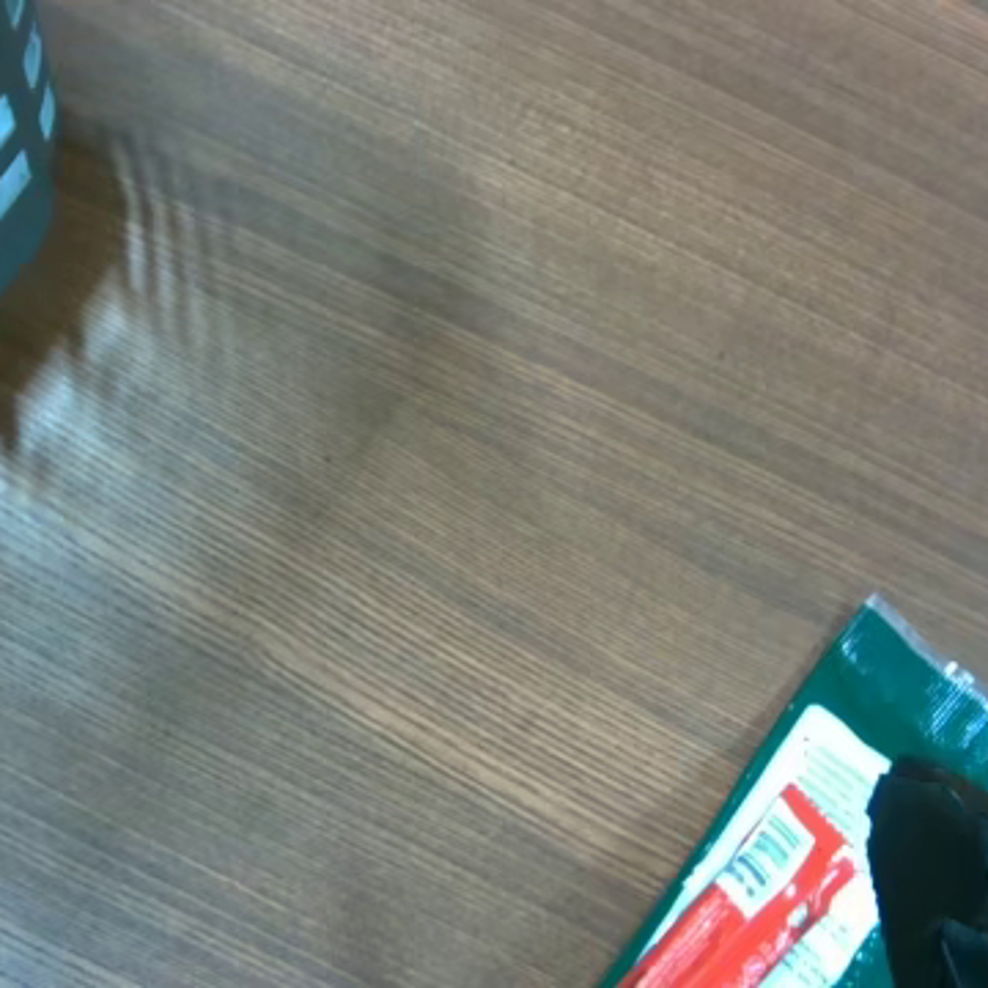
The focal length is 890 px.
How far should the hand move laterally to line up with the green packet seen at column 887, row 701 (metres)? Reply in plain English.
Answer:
Seen from the wrist camera, the green packet seen at column 887, row 701 is offset from the fingertips by 0.156 metres to the right.
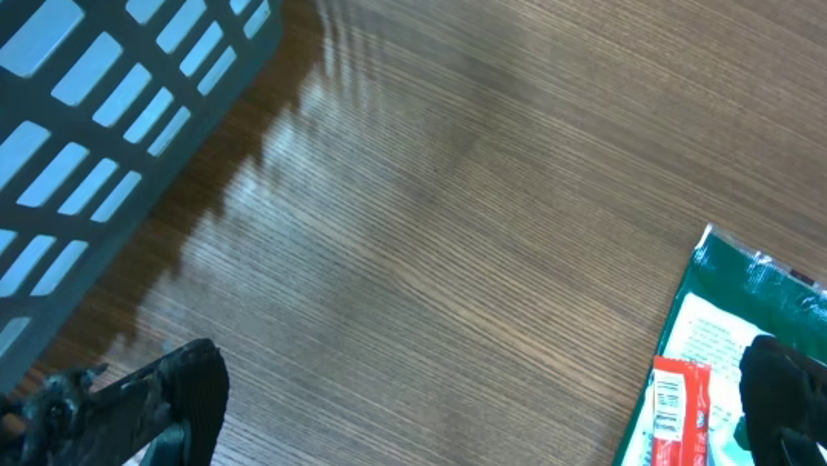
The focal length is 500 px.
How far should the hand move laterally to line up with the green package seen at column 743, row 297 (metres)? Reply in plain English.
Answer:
Seen from the wrist camera, the green package seen at column 743, row 297 is offset from the fingertips by 0.151 metres to the right.
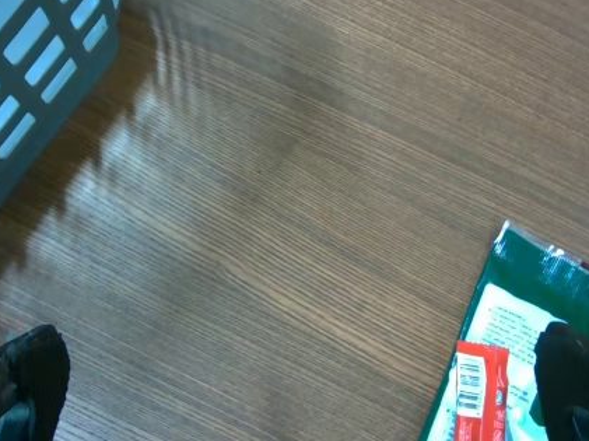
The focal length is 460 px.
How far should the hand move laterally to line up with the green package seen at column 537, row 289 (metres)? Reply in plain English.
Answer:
Seen from the wrist camera, the green package seen at column 537, row 289 is offset from the fingertips by 0.151 metres to the right.
